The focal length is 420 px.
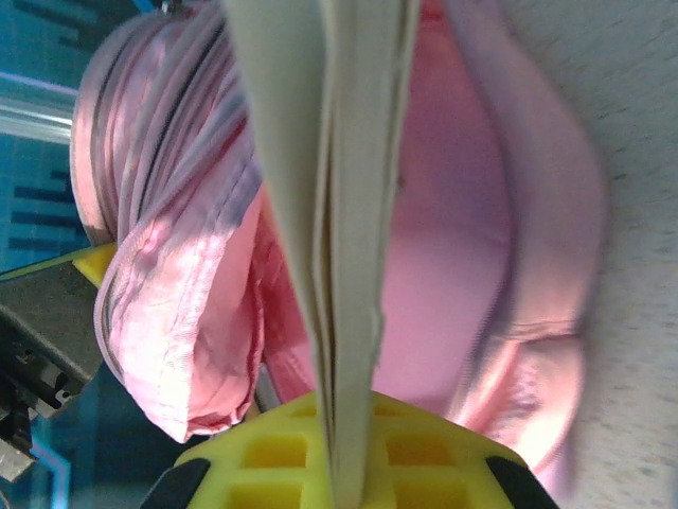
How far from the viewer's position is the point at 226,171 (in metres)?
0.14

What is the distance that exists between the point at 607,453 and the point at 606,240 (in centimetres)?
9.8

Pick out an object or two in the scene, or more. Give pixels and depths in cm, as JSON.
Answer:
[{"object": "notebook", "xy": [334, 212], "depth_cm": 5.4}]

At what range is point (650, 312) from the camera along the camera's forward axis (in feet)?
0.58

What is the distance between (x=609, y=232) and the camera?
0.635 ft

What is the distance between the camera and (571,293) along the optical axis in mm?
177

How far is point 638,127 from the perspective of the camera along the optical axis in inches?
7.33

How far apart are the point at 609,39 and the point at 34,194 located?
0.78 metres

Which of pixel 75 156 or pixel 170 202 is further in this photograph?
pixel 75 156

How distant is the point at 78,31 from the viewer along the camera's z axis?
539 millimetres

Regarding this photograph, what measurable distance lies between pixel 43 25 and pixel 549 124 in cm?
63.2

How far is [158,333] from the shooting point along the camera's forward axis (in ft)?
0.53

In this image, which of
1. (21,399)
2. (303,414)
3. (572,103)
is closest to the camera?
(303,414)

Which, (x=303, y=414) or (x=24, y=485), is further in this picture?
(x=24, y=485)

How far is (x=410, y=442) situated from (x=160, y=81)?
0.16 m

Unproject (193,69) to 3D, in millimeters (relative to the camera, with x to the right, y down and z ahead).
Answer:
(-57, -73, 159)

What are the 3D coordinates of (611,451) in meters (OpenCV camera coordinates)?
(0.123, 0.087, 0.186)

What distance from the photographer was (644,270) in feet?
0.59
